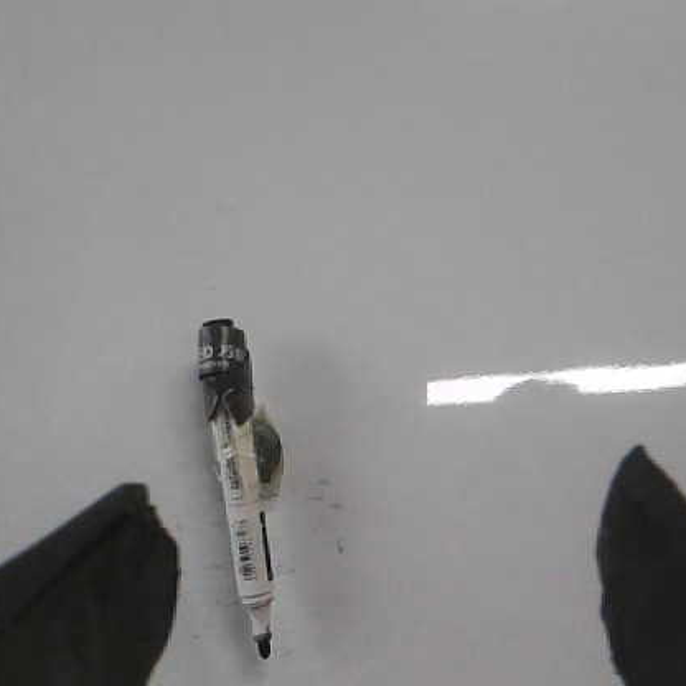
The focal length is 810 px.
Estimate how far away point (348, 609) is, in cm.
35.1
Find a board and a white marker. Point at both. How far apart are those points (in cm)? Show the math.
Board: pixel (520, 198), depth ≈ 36.6 cm
White marker: pixel (241, 479), depth ≈ 32.8 cm
Difference across the image ≈ 17.0 cm
Depth difference = 36.6 − 32.8 = 3.8 cm
Total distance = √(difference across the image² + depth difference²) = √(17.0² + 3.8²) = 17.4 cm
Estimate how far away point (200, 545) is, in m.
0.350
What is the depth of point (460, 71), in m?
0.369
